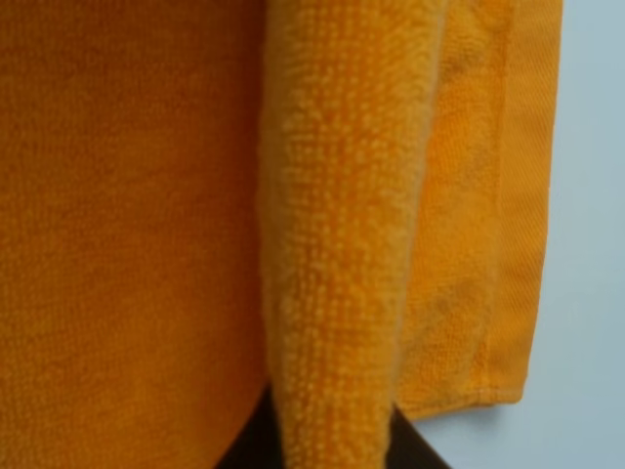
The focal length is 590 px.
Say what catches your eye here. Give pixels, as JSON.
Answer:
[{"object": "towel", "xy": [332, 245]}]

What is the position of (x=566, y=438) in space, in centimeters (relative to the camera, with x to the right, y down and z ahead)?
(9.8, 7.9, 23.3)

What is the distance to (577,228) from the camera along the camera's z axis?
219 millimetres

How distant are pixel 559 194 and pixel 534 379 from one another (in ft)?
0.225

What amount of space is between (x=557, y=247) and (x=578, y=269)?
14 mm

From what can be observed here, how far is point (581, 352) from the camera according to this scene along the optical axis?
0.229 metres

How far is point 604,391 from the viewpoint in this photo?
23.8cm

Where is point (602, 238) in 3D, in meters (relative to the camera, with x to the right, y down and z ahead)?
(0.107, 0.001, 0.224)

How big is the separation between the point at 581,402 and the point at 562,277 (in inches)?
2.07

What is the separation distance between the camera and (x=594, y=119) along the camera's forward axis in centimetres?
21.4

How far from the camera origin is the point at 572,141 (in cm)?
21.1

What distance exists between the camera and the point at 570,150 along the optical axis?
0.694 feet

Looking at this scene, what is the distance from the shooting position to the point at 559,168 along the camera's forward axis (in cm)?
21.0

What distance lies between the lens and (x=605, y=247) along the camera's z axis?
0.226 meters
